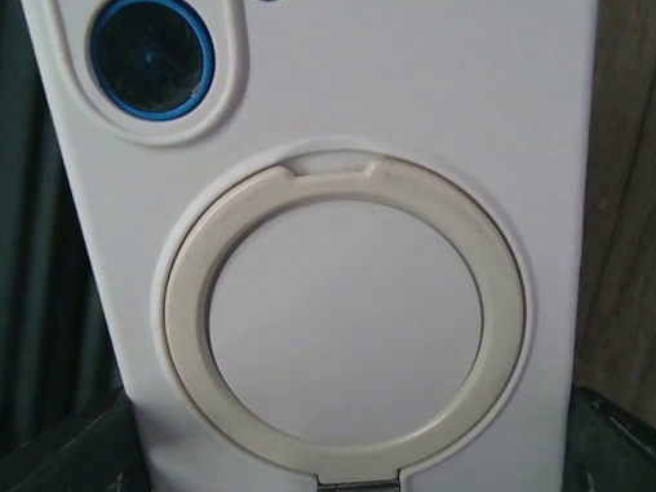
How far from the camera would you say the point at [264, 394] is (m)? 0.08m.
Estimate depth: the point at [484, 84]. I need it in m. 0.06m.
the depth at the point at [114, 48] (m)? 0.06m.
